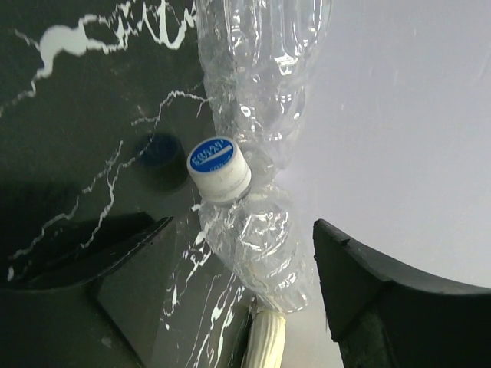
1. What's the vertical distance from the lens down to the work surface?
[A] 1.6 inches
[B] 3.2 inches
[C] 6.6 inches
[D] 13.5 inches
[B]
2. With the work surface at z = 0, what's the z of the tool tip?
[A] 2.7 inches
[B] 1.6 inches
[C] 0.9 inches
[B]
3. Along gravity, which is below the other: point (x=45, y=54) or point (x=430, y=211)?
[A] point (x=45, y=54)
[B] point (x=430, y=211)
[A]
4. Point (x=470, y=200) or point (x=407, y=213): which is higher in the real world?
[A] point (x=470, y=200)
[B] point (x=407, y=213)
[A]
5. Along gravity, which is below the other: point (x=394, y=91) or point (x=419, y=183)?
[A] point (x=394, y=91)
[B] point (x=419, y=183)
[A]
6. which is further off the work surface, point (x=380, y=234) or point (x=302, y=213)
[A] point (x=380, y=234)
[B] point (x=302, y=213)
[A]
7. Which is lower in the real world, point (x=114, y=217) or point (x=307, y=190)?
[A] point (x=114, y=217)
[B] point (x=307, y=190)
[A]
